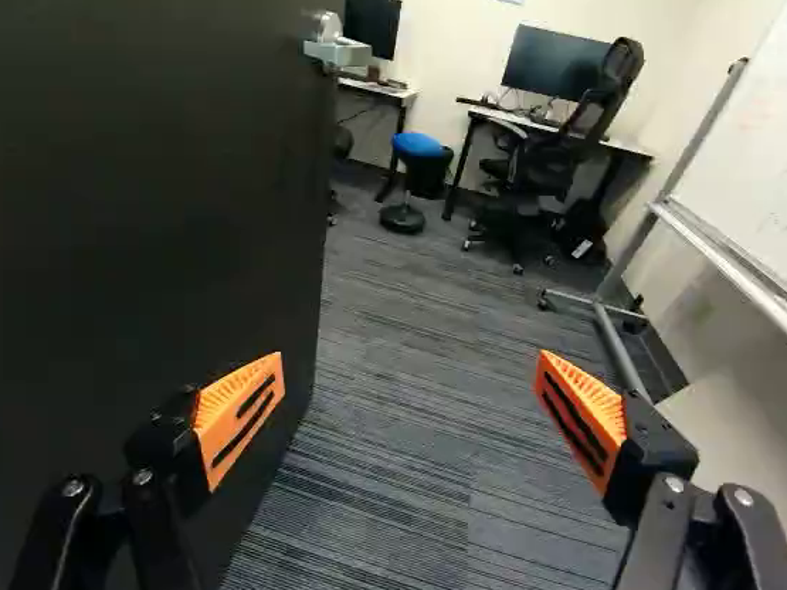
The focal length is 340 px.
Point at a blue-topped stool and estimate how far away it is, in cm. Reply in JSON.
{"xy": [424, 156], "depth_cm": 197.9}
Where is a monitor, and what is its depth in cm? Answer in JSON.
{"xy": [553, 64], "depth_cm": 216.9}
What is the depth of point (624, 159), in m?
2.48
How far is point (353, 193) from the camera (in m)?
2.72
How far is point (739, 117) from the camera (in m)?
1.15
